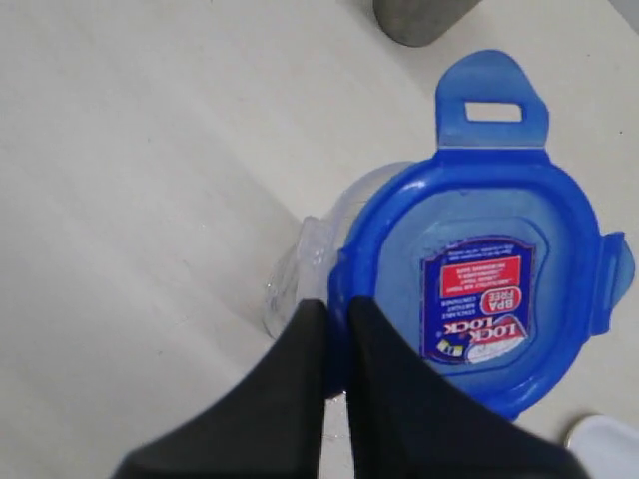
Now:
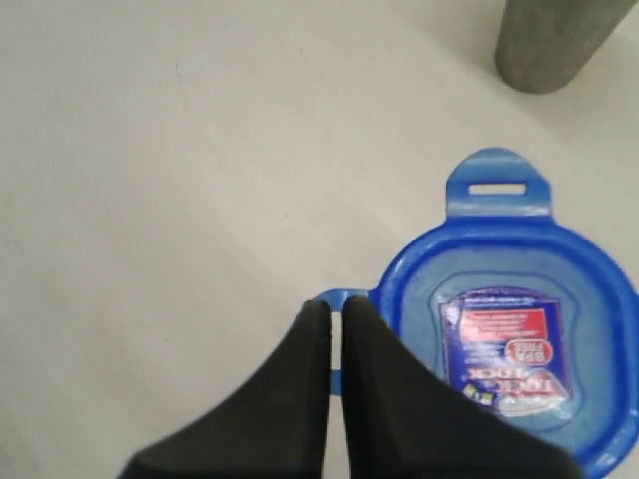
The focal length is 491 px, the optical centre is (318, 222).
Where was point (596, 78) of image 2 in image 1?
[456, 39]
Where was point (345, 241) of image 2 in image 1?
[226, 178]
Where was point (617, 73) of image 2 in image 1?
[473, 37]
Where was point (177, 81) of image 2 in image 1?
out of view
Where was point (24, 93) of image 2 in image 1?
out of view
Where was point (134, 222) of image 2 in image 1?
out of view
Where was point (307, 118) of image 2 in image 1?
[180, 35]
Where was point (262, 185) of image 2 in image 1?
[126, 107]
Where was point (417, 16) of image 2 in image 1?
out of view
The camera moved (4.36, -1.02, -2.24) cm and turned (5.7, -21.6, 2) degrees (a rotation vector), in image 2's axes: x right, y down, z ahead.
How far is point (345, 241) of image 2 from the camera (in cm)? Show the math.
Same point in image 1: (226, 178)
Lens distortion: small
With the camera's turn undone = (226, 178) rotated by (-5.7, 21.6, -2) degrees = (413, 227)
Parallax in x = 413 - 345 = 68 px
Pixels from centre = 413 - 318 = 95 px
Depth = (focal length × move right - pixels from centre × move ahead) / parallax = (491 × 4.36 - 95 × (-2.24)) / 68 = (2140.76 - (-212.8)) / 68 = 2353.56 / 68 = 34.6 cm
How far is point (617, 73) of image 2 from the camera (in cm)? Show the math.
Same point in image 1: (473, 37)
Lens distortion: small
With the camera's turn undone = (473, 37) rotated by (-5.7, 21.6, -2) degrees = (698, 48)
Parallax in x = 698 - 617 = 81 px
Pixels from centre = 698 - 318 = 380 px
Depth = (focal length × move right - pixels from centre × move ahead) / parallax = (491 × 4.36 - 380 × (-2.24)) / 81 = (2140.76 - (-851.2)) / 81 = 2991.96 / 81 = 36.9 cm
